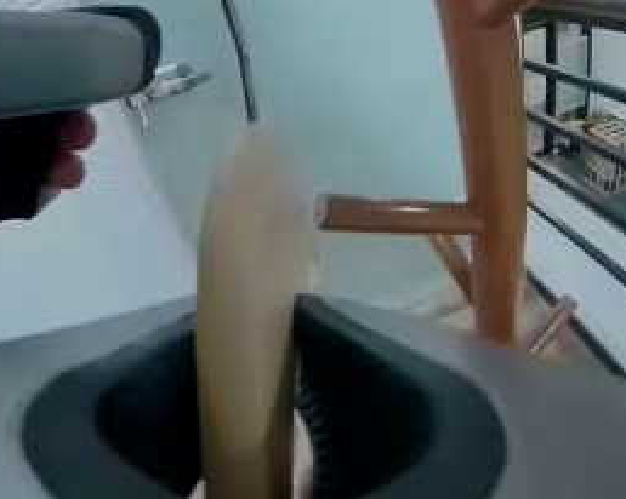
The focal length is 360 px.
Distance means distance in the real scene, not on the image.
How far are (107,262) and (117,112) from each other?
491 mm

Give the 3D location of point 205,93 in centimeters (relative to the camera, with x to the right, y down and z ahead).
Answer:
(-26.7, -37.4, 81.6)

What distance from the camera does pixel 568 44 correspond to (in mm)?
4606

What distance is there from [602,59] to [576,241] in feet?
20.173

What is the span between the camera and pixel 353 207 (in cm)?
18.2

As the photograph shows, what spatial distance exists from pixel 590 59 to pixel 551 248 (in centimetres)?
585.5

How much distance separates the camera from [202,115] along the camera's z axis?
0.852 meters

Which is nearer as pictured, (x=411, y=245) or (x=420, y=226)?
(x=420, y=226)

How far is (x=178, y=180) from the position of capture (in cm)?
95.4

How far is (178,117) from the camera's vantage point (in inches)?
33.04

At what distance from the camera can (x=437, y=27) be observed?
0.844 m

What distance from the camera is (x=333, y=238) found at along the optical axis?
1.218 meters

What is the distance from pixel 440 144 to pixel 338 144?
0.337 m

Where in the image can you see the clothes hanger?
(248, 294)

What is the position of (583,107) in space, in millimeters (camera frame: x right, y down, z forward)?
(4863, -2107, 5450)

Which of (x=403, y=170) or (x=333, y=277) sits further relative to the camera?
(x=333, y=277)

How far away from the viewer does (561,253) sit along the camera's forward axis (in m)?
1.323

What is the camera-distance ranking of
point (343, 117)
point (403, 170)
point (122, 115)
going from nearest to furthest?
point (122, 115) < point (343, 117) < point (403, 170)
